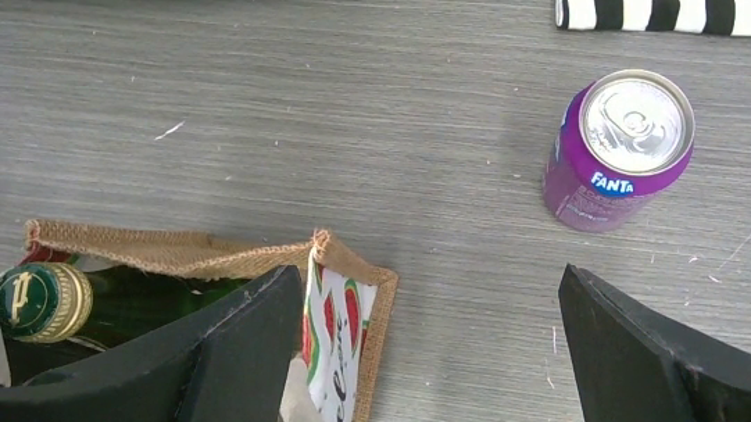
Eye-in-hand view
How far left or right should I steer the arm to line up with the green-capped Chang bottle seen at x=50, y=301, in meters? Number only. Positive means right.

-0.129

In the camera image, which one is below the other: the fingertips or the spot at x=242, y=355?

the spot at x=242, y=355

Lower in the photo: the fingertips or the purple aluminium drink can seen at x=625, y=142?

the fingertips

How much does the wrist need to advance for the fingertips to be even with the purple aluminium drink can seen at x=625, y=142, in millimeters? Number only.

109

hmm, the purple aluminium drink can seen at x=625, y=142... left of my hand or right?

right

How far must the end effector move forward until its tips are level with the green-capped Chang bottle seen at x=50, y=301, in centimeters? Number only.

1.3

